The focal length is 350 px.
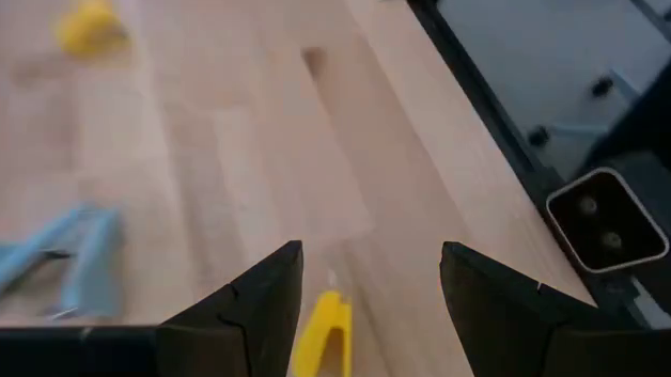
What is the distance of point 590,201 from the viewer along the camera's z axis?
16.2cm

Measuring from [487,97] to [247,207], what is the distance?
0.169 metres

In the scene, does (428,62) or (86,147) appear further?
(428,62)

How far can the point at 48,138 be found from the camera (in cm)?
20.0

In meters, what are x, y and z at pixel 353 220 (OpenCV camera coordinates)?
(0.009, 0.017, 0.187)

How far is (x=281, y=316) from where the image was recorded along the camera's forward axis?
81 mm

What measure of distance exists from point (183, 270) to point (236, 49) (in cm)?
15.0

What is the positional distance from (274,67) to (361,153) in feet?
0.280

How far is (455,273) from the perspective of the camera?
9.4cm

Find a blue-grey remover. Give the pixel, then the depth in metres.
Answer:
(96, 267), 0.150 metres

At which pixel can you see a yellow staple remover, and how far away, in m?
(321,338), 0.149 m

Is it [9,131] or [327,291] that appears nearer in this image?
[327,291]

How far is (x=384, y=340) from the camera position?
0.530 ft

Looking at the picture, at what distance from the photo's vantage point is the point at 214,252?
0.176 meters

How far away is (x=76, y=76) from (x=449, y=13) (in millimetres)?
285

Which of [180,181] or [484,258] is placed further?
[180,181]

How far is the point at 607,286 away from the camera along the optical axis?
0.563 ft

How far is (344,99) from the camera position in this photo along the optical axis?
0.222m

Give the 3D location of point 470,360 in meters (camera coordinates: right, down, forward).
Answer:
(0.034, 0.044, 0.087)
